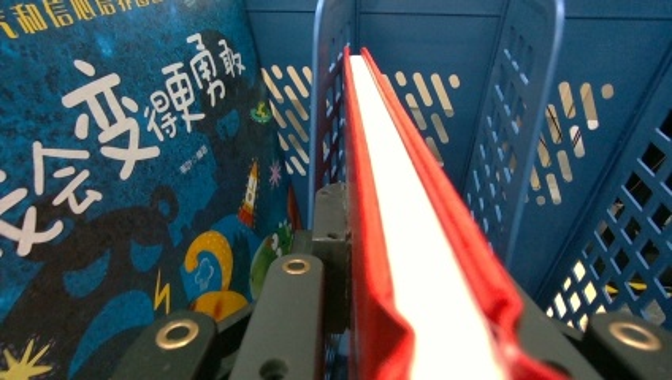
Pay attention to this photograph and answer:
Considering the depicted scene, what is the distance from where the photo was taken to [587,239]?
228 millimetres

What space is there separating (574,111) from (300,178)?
0.188m

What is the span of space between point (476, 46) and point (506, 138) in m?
0.066

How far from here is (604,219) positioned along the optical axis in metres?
0.213

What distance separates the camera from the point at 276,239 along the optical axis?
0.835 feet

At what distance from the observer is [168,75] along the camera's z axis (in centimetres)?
14.7

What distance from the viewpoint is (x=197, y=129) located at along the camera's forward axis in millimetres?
165

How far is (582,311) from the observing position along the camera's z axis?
22.5 cm

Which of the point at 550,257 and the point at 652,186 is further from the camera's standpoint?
the point at 550,257

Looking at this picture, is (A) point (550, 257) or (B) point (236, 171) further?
(A) point (550, 257)

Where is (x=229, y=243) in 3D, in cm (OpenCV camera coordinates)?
(-5.9, 3.0, 19.3)

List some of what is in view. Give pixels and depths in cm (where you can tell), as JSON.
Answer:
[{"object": "blue-covered book", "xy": [118, 159], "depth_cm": 12.2}, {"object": "thin red book", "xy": [411, 238]}]

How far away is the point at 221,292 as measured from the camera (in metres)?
0.185

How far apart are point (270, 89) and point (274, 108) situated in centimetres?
1.4

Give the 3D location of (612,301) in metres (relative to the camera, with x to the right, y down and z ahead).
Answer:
(0.161, 0.065, 0.198)

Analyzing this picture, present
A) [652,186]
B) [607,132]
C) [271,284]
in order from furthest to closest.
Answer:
[607,132], [652,186], [271,284]

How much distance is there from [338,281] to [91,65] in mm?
107

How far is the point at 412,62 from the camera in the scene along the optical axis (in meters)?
0.206
